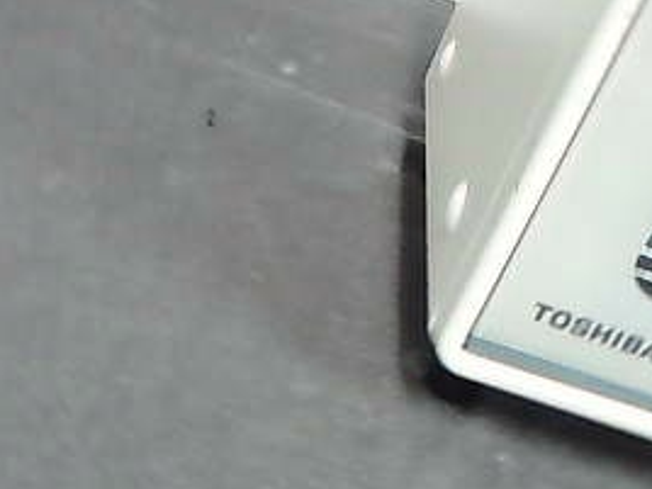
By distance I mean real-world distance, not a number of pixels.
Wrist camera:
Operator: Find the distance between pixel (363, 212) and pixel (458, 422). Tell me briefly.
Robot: Straight line: 12 centimeters.
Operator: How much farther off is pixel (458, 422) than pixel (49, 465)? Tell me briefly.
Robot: 7 centimeters, approximately.
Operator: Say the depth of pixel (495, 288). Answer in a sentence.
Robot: I'd say 31 centimeters.
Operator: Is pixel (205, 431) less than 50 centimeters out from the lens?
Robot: yes
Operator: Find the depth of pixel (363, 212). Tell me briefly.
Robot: 44 centimeters, roughly.
